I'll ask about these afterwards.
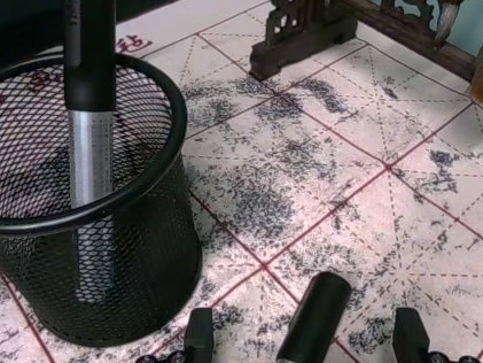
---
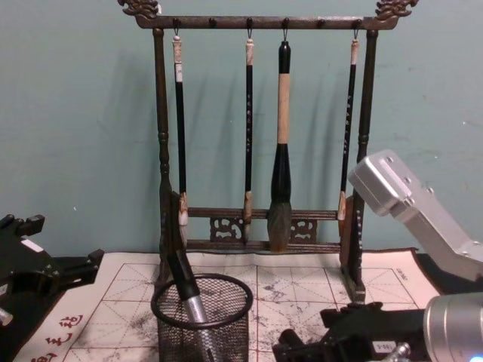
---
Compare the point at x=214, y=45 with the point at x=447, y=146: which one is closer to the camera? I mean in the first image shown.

Should be the point at x=447, y=146.

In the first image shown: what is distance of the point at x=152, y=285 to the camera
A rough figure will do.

Its depth is about 188 mm.

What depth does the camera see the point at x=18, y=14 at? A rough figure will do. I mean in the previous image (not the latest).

Maybe 389 mm.

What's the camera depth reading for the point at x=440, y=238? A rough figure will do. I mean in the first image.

Close to 236 mm.

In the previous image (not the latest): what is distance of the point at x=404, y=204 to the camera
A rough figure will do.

That's 251 mm.

